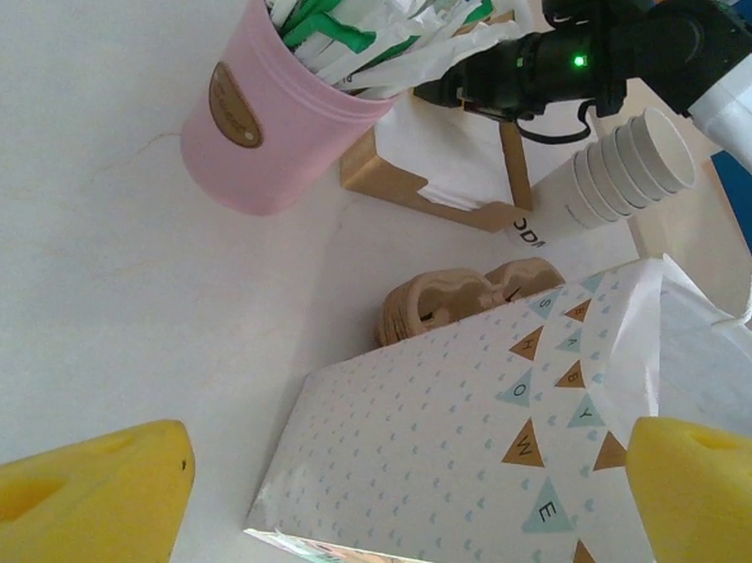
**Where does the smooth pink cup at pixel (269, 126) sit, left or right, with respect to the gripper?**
left

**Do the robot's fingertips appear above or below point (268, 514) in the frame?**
above

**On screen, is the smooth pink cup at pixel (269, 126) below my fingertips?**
no

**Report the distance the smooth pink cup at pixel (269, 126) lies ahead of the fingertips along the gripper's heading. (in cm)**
approximately 23.8cm

